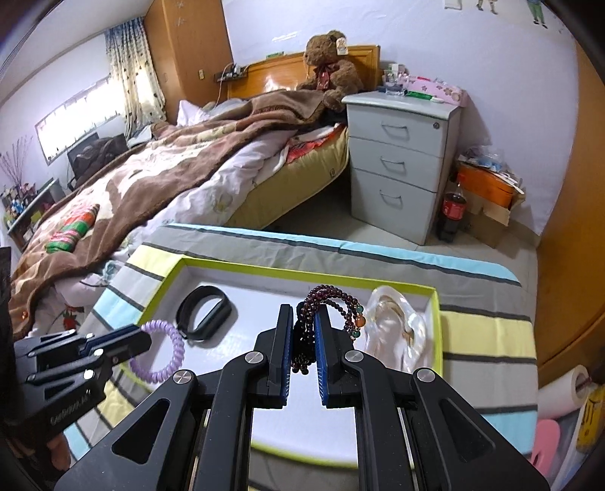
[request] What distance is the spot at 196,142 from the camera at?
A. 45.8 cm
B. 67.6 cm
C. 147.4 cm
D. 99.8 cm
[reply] D.
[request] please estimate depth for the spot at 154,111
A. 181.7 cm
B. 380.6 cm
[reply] A.
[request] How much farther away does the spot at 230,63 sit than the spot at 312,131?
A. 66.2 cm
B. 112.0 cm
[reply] A.
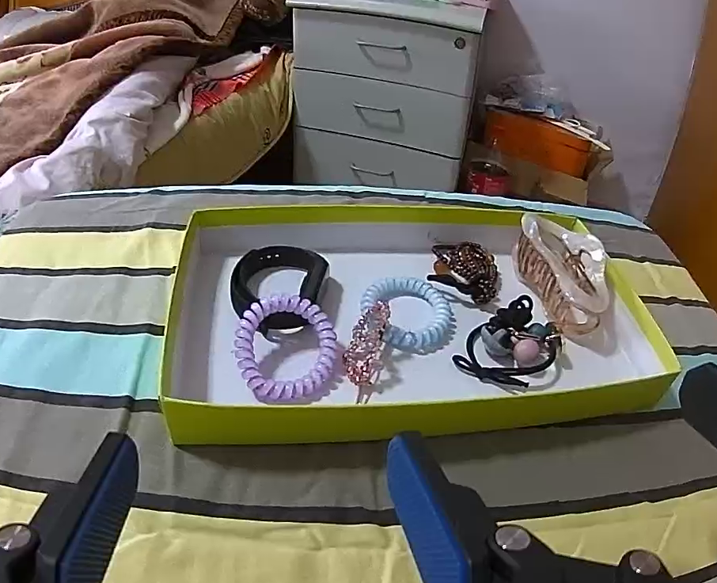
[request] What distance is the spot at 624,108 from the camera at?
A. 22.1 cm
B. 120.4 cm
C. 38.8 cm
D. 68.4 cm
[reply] B.
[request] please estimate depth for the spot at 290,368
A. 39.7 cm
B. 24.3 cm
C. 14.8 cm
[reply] B.
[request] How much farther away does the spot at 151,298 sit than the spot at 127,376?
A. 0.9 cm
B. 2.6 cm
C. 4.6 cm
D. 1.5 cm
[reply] C.
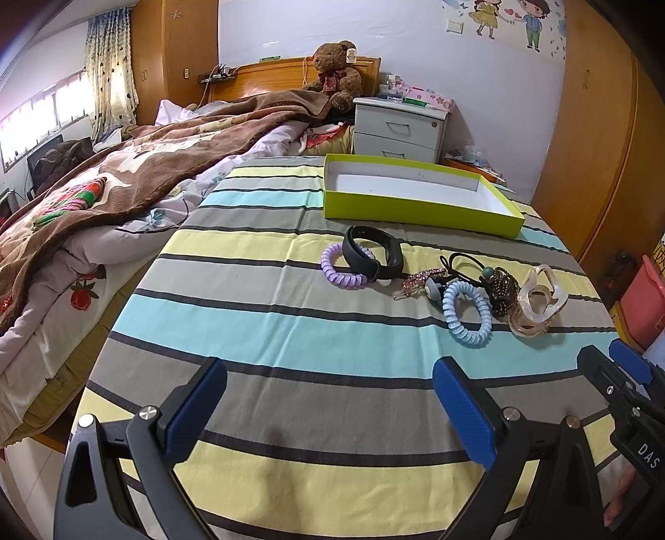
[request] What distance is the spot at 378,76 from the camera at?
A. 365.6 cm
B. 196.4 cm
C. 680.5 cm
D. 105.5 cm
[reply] D.
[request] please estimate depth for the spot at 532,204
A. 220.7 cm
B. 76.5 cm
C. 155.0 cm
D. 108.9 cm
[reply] D.
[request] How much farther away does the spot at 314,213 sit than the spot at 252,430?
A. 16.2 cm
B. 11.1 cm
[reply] A.
